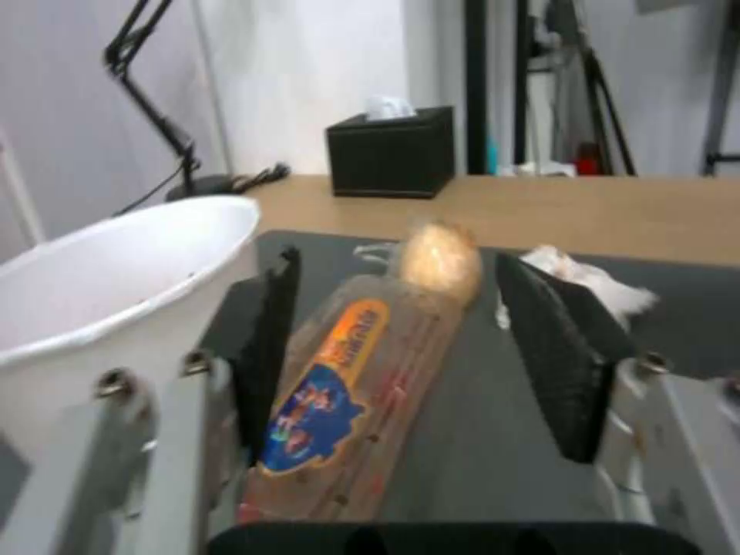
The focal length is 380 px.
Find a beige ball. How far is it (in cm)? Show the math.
Pixel: (440, 257)
Endpoints: (406, 243), (481, 274)
Size in pixels = √((481 − 406)² + (274 − 243)²) = 81 px
Physical size ≈ 7.1 cm
Distance = focal length × physical size ÷ size in pixels = 380 × 7.1 ÷ 81 = 33.3 cm
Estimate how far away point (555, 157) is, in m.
1.698
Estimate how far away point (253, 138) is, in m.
0.950
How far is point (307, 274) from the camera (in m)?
0.438
